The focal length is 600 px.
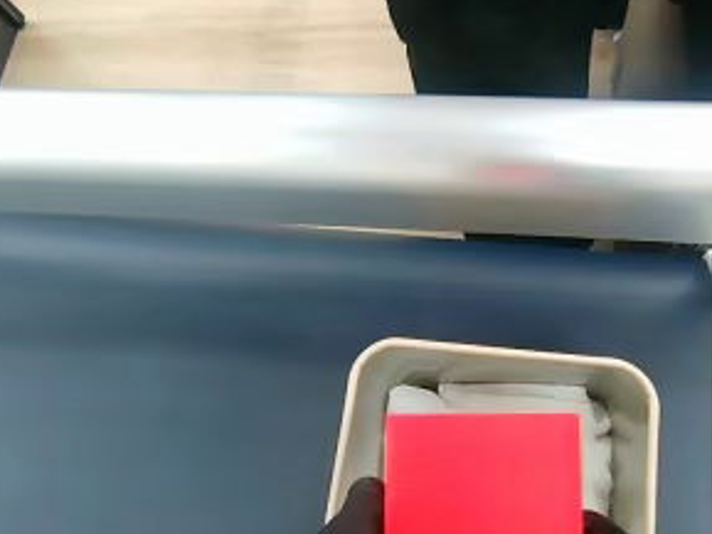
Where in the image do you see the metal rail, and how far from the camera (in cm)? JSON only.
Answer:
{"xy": [252, 156], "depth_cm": 16.8}

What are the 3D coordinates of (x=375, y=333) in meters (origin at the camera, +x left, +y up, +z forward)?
(-0.008, -0.027, 0.238)

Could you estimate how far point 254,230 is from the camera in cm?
26.8

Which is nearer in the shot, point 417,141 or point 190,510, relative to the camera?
point 417,141

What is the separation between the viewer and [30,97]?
19.2cm

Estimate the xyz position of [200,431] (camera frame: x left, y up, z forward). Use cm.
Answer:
(5.8, -6.5, 24.1)

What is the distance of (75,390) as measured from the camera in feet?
0.853

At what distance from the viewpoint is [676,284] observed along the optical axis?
21.7cm

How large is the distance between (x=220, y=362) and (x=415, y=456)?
0.482 ft

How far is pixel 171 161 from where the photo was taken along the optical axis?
0.175 metres

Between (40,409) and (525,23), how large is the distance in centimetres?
49.9

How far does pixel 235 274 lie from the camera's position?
10.31 inches

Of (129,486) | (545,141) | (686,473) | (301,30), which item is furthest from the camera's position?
(301,30)

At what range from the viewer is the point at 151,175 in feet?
0.588

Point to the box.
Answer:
[360, 466]

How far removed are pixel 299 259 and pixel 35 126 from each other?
10.0cm

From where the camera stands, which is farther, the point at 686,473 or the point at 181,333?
the point at 181,333

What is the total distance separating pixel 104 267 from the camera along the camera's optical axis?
277 mm

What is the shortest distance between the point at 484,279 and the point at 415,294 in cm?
2.8
